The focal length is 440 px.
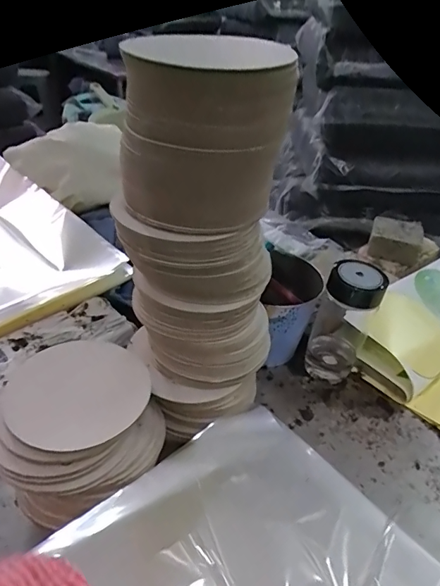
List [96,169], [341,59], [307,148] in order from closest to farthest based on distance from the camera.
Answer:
[96,169] → [341,59] → [307,148]

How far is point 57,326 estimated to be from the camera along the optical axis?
623 mm

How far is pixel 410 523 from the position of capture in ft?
1.66

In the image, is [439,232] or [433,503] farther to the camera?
[439,232]

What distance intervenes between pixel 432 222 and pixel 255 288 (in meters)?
1.56

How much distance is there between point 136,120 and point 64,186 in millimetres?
505

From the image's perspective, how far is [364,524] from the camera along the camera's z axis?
0.44 metres

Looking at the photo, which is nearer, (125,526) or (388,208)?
(125,526)

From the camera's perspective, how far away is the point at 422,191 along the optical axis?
65.74 inches

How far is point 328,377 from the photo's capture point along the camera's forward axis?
0.69 m

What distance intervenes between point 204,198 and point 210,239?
36 millimetres

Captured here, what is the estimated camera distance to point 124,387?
460mm

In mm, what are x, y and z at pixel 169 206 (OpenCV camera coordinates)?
(-46, -79, 401)

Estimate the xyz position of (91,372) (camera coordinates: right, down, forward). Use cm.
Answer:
(-13.8, 8.5, 46.8)

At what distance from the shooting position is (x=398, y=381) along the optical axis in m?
0.66

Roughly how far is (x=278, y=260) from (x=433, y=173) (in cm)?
117.7

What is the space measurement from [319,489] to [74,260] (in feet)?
1.68

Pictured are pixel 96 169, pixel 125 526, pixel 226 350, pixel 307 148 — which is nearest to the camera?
pixel 125 526

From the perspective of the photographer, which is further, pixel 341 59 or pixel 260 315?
pixel 341 59

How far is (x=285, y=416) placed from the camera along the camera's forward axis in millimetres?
623

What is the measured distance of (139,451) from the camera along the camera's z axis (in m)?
0.47

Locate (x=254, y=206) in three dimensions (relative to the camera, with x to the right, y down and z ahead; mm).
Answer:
(33, -82, 411)

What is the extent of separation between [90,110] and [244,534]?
44.73 inches
